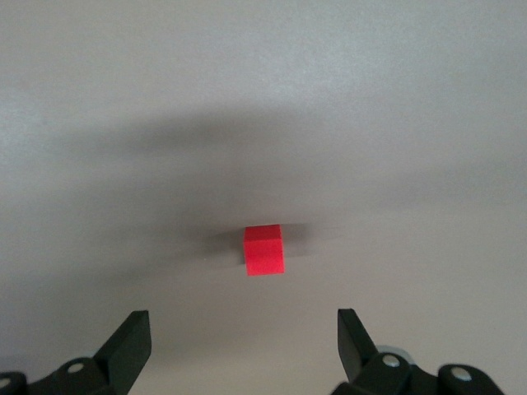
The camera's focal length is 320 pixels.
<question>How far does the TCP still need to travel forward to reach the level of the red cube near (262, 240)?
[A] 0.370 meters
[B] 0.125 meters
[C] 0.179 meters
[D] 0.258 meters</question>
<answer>[B]</answer>
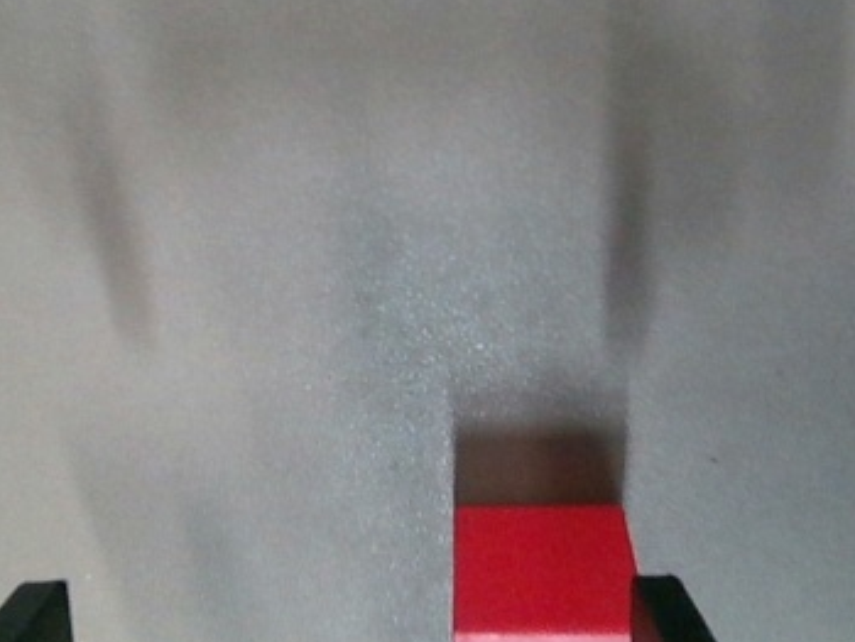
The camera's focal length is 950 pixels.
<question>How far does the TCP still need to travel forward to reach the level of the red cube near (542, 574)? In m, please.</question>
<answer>0.014 meters</answer>
